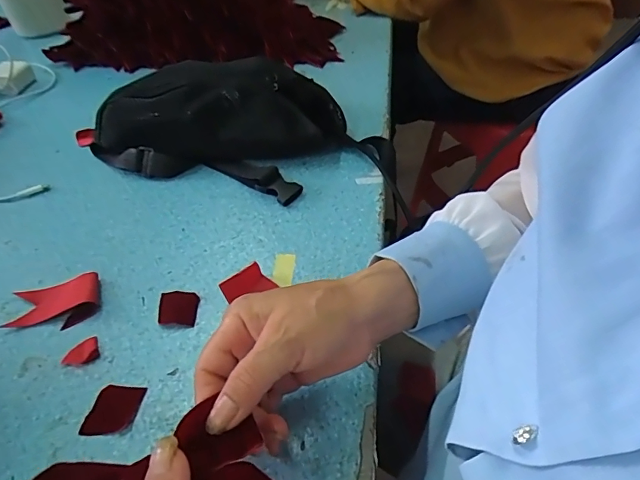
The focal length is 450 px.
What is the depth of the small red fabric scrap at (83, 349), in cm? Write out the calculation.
Edge pixels: (61, 363), (98, 342)
Actual size ~ 3.2 cm
Size in the image = sqrt((98 - 61)**2 + (363 - 342)**2) = 43 px
Distance = focal length * actual size / size in the image = 450 * 3.2 / 43 = 33.5 cm
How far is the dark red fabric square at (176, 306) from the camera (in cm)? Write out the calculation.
Edge pixels: (158, 308), (197, 308)
Actual size ~ 3.2 cm
Size in the image = 197 - 158 = 39 px
Distance = focal length * actual size / size in the image = 450 * 3.2 / 39 = 36.9 cm
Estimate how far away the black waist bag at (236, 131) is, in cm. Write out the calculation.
Edge pixels: (99, 107), (396, 166)
Actual size ~ 33.7 cm
Size in the image = sqrt((396 - 99)**2 + (166 - 107)**2) = 303 px
Distance = focal length * actual size / size in the image = 450 * 33.7 / 303 = 50.0 cm
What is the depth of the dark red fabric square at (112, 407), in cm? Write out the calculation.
Edge pixels: (79, 434), (146, 388)
Actual size ~ 5.6 cm
Size in the image = sqrt((146 - 79)**2 + (434 - 388)**2) = 81 px
Distance = focal length * actual size / size in the image = 450 * 5.6 / 81 = 31.1 cm
